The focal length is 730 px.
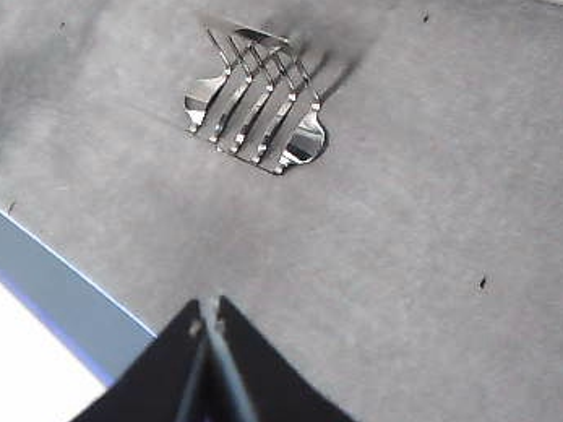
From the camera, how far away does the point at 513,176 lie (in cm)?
40.3

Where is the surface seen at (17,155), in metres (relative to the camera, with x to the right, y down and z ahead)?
(-0.209, -0.044, 0.561)

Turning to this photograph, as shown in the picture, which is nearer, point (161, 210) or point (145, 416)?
point (145, 416)

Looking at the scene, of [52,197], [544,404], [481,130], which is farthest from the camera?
[52,197]

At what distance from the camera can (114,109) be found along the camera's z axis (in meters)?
0.534

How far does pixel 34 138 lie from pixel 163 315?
0.195 metres

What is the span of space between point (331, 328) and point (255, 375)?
1.060ft

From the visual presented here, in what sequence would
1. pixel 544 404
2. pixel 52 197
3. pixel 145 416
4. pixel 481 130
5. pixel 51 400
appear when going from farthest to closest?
pixel 52 197, pixel 51 400, pixel 481 130, pixel 544 404, pixel 145 416

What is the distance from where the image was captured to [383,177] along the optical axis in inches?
17.01

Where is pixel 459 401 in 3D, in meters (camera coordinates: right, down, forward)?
(0.088, 0.095, 0.381)

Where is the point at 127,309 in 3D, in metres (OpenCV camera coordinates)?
(-0.101, 0.065, 0.478)

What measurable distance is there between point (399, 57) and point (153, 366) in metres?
0.379

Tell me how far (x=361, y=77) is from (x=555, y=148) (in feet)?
0.397

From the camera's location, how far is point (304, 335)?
0.423 meters

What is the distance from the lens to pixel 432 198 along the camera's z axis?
1.369 feet

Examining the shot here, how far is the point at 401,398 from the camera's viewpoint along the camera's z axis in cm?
39.2

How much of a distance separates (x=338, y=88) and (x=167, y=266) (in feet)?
0.520

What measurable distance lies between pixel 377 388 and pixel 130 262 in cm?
18.5

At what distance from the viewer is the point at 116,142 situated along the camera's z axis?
0.524m

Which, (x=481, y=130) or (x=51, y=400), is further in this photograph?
(x=51, y=400)

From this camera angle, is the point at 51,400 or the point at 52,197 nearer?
the point at 51,400

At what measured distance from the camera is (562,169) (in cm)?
39.4

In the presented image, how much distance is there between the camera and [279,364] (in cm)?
10.4
